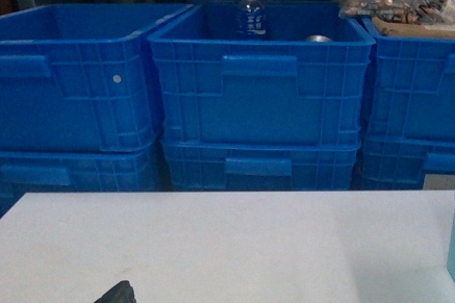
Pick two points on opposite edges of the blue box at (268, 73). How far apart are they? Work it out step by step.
True span ≈ 28.8 cm
Endpoints: (159, 73), (363, 73)
Span in the image = 363 - 159 = 204 px
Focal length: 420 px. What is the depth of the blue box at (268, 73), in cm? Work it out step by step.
Distance = focal length × true span / span in the image = 420 × 28.8 / 204 = 59.3 cm
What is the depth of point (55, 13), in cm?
85.5
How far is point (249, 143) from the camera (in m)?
0.647
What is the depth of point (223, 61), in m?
0.568
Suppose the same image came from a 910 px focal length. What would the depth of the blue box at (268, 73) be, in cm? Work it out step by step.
Distance = focal length × true span / span in the image = 910 × 28.8 / 204 = 128.5 cm
